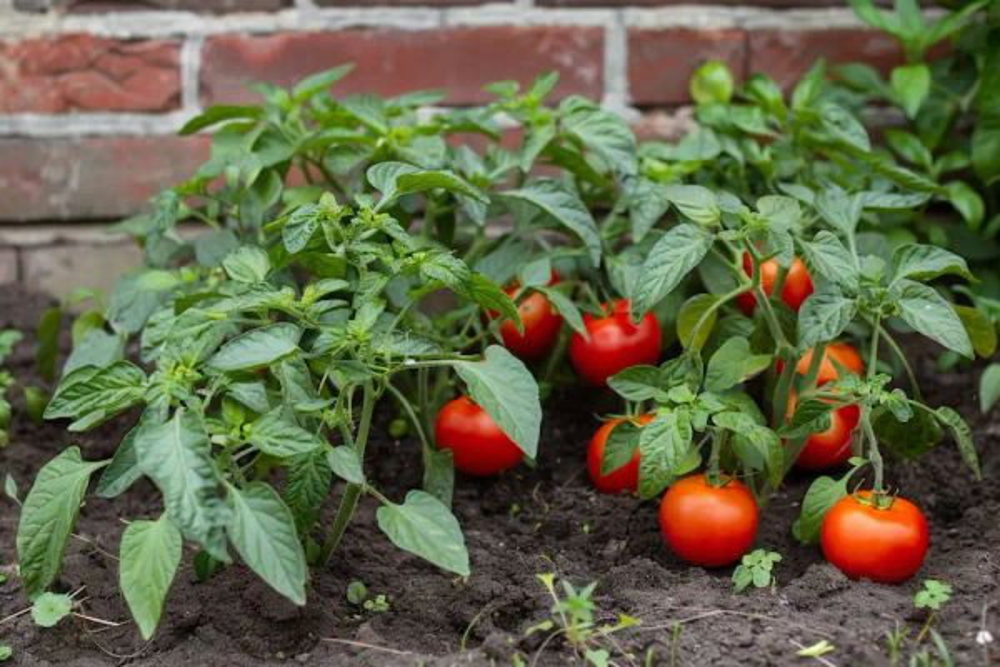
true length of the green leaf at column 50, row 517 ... 0.3ft
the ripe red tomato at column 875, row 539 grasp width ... 0.2ft
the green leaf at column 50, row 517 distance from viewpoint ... 3.9ft
